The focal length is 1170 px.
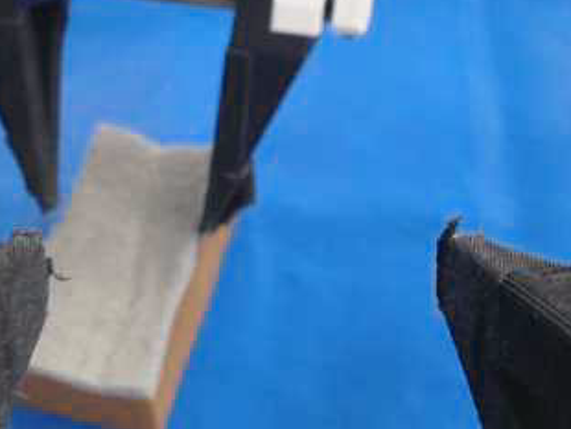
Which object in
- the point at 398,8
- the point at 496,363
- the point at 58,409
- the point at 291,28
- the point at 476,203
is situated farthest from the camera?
the point at 398,8

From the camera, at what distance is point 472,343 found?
152mm

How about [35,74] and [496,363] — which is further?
[35,74]

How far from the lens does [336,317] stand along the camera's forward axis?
16.62 inches

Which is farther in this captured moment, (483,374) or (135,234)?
(135,234)

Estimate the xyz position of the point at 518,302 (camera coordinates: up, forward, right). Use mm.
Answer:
(-10, 132, 26)

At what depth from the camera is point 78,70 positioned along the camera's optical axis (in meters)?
0.497

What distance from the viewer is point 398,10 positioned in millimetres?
525

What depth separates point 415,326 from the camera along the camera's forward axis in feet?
1.380

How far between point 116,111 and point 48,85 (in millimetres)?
109

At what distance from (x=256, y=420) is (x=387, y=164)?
0.126m

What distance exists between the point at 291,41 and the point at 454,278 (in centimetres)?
18.5

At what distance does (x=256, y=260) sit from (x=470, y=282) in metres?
0.288

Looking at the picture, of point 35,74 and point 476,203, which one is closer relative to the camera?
point 35,74

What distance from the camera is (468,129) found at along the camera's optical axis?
1.579ft

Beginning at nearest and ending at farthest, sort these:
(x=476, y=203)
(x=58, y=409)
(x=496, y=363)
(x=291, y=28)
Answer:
1. (x=496, y=363)
2. (x=291, y=28)
3. (x=58, y=409)
4. (x=476, y=203)

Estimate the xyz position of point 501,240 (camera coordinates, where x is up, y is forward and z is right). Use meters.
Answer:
(-0.010, 0.447, 0.082)

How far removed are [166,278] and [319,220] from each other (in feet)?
0.272

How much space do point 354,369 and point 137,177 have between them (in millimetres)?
102

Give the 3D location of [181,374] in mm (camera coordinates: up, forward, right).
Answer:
(-55, 402, -36)

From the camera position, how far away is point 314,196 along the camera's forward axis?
0.457 m

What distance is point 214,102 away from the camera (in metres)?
0.488

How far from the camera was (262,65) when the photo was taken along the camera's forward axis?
339 mm
